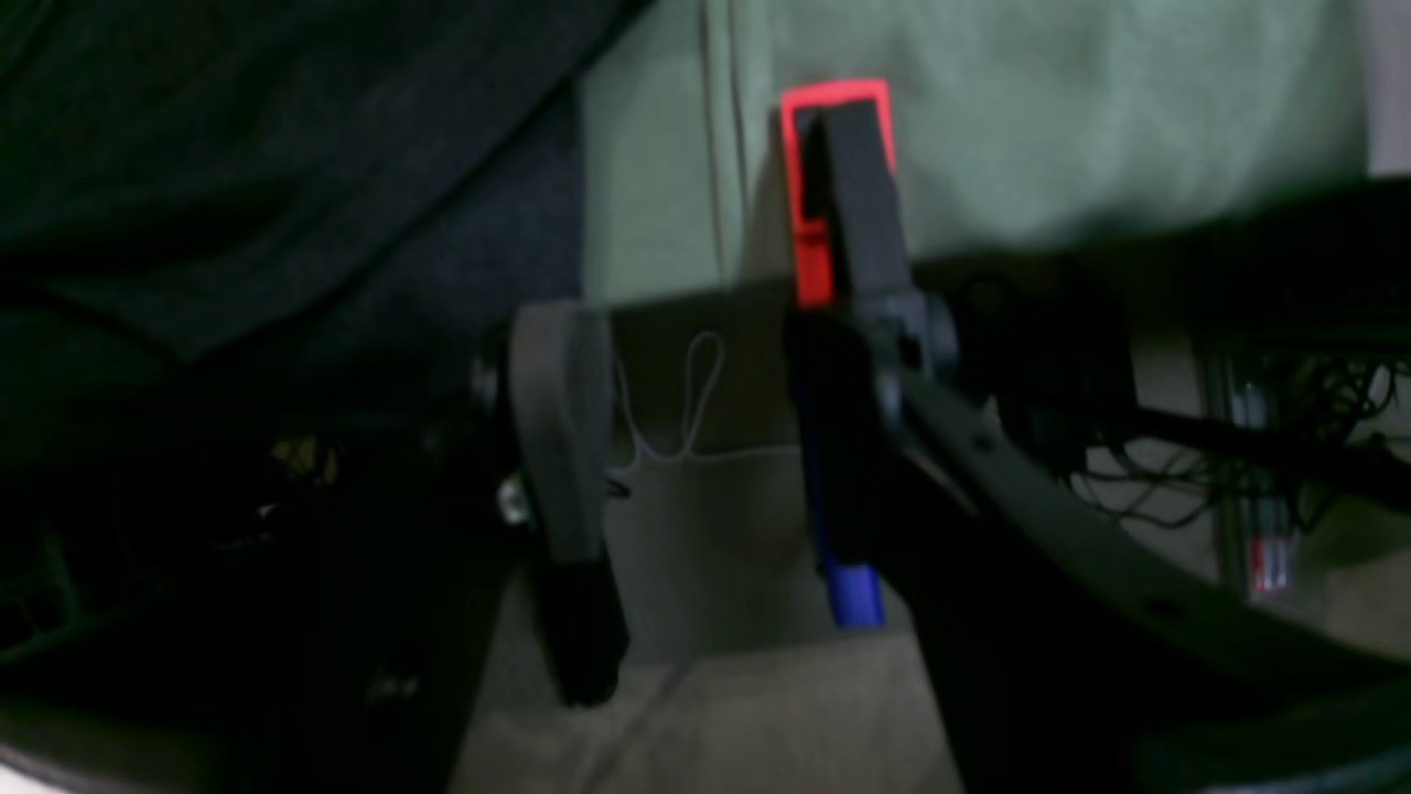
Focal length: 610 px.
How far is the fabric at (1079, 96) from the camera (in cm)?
16.7
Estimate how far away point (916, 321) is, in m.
0.125
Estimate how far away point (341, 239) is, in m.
0.169
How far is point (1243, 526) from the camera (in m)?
0.812
